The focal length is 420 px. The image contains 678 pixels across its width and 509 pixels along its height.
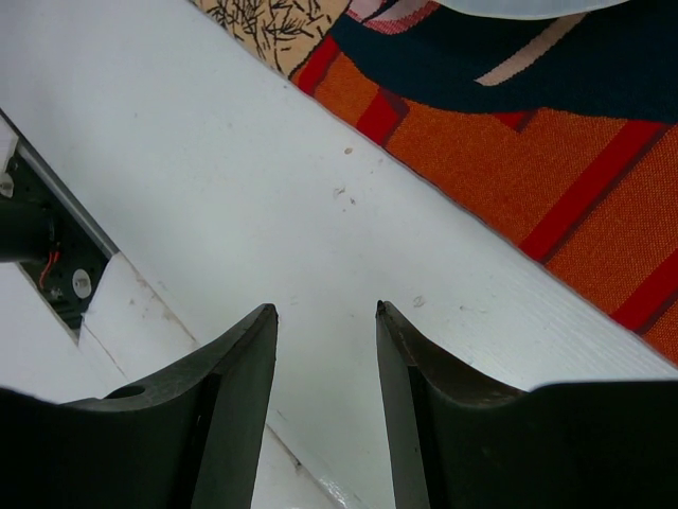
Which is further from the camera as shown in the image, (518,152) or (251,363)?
(518,152)

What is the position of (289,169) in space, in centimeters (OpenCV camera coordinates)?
(-3.7, -6.3, 29.8)

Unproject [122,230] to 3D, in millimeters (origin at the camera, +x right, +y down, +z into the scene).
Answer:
(-207, -25, 393)

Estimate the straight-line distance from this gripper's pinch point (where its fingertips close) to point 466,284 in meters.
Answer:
0.12

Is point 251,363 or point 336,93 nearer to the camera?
point 251,363

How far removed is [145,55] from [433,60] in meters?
0.26

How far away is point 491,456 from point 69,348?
1.713ft

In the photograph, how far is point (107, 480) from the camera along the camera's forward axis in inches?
1.85

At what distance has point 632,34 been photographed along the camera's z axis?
0.19 m

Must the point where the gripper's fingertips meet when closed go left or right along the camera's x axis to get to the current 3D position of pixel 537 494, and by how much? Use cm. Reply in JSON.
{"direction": "right", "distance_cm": 2.1}

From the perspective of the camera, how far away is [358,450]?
0.948ft

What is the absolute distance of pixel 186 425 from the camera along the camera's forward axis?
0.06m

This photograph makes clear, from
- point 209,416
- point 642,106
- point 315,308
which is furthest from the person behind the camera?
point 315,308

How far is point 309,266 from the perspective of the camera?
0.30 meters

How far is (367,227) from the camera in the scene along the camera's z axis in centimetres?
27.3

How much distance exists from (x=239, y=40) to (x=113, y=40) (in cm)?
16.3

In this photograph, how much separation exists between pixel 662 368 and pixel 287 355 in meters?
0.23

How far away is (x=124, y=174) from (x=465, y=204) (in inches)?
12.36

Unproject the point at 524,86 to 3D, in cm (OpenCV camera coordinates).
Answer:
(9.6, -8.9, 21.6)

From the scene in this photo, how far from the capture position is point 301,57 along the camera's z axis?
27.5 cm

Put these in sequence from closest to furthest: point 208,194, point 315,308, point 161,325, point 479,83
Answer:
point 479,83 → point 315,308 → point 208,194 → point 161,325

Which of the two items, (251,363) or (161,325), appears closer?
(251,363)

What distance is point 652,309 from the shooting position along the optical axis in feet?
0.65

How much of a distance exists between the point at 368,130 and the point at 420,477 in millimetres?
224

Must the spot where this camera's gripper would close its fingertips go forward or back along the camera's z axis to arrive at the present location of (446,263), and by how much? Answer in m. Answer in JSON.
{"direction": "forward", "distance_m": 0.101}

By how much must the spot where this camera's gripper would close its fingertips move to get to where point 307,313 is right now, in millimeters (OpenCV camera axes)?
(-19, 21, 151)

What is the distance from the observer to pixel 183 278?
14.12 inches
